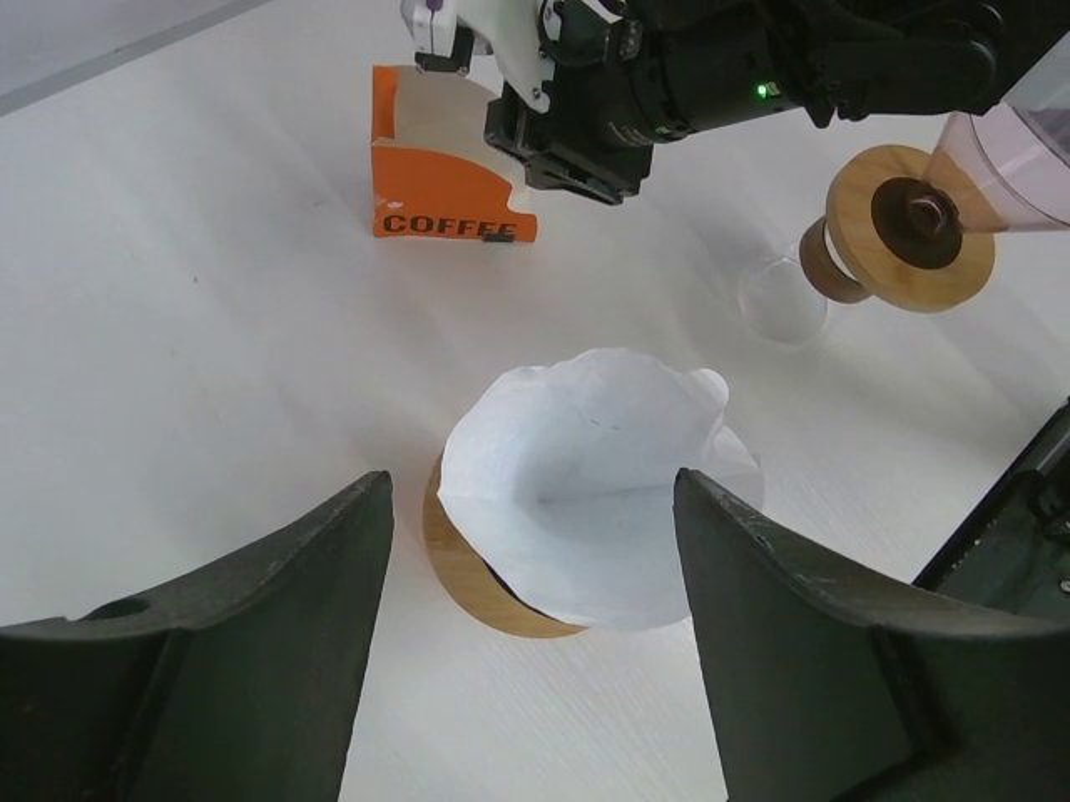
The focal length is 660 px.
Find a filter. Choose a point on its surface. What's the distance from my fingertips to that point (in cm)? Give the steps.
Where the fingertips would meet: at (532, 484), depth ~ 14.9 cm
Filter: at (585, 477), depth ~ 27.8 cm
Forward = object depth - fingertip depth = 27.8 - 14.9 = 12.9 cm
Right of the fingertips ~ 2.1 cm
Down from the fingertips ~ 1.2 cm
Total distance = sqrt(forward**2 + right**2 + down**2) = sqrt(12.9**2 + 2.1**2 + 1.2**2) = 13.1 cm
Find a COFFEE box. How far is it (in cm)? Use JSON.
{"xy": [438, 181], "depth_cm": 43.2}
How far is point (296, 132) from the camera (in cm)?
50.9
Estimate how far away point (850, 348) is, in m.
0.567
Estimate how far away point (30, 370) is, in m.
0.423
